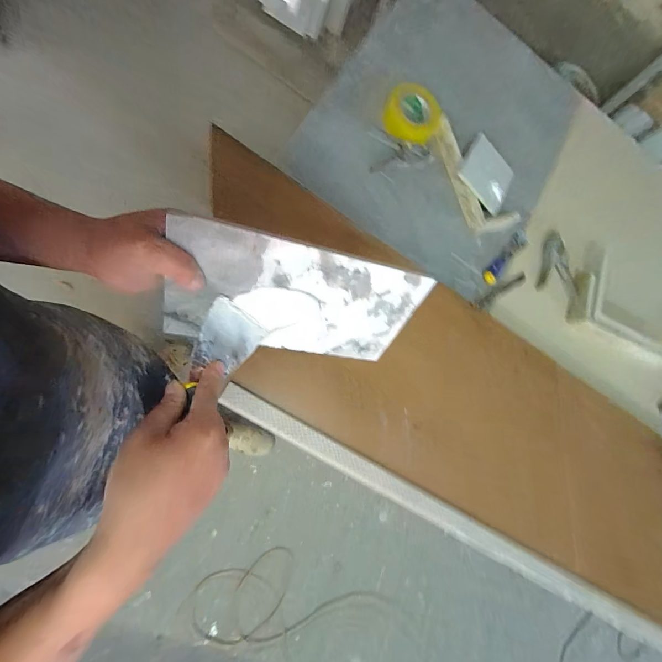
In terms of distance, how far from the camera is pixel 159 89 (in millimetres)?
1721

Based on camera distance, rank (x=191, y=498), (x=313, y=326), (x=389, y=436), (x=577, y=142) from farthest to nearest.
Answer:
(x=577, y=142) → (x=389, y=436) → (x=313, y=326) → (x=191, y=498)

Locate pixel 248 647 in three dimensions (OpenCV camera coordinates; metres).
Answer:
(-0.315, 1.216, 1.208)

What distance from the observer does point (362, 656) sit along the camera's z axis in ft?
4.234

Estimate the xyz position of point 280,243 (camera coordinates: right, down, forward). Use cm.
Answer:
(-4.7, -8.1, 29.2)

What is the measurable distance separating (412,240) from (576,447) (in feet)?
1.990

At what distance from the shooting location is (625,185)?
3.534ft

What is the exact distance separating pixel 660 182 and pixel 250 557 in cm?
201.8

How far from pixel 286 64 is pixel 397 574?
245.3 cm

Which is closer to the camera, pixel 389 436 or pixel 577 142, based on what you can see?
pixel 389 436

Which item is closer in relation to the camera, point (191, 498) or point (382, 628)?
point (191, 498)

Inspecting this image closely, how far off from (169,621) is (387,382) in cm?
126.8

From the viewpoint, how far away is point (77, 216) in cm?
28.3

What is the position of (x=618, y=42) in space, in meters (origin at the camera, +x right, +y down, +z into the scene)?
(1.229, -1.234, 1.348)

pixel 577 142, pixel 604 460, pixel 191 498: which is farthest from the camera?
pixel 577 142

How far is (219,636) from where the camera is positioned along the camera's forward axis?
47.26 inches

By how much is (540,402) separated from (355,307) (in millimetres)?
598

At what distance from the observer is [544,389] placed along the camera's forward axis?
28.38 inches

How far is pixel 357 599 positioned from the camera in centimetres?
137.0

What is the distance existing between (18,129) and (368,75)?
1721 mm

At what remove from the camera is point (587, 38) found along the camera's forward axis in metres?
1.370

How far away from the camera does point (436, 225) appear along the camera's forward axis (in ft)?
2.362

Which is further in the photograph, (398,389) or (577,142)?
(577,142)
